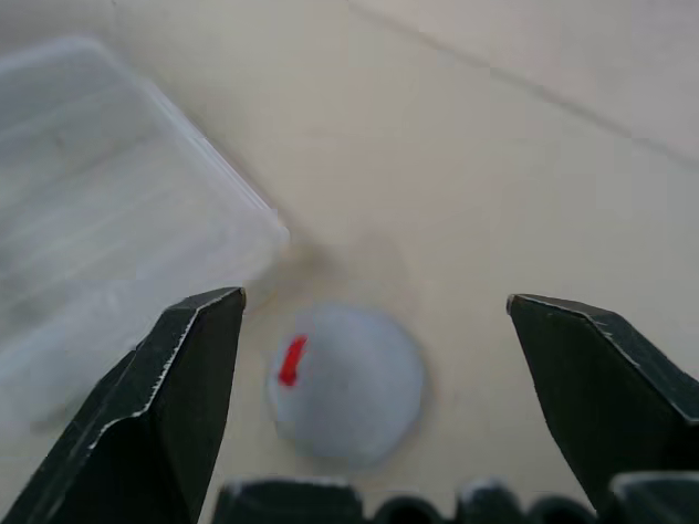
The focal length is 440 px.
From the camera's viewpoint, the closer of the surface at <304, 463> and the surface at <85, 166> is the surface at <304, 463>.
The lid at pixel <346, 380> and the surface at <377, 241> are 6.0 cm apart.
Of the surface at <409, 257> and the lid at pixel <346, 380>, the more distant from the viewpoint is the surface at <409, 257>.
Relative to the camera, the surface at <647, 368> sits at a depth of 6.4 cm.
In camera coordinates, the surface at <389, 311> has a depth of 16.1 cm.
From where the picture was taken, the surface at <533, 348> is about 9.1 cm away.
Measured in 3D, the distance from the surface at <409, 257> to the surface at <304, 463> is 8.7 cm.
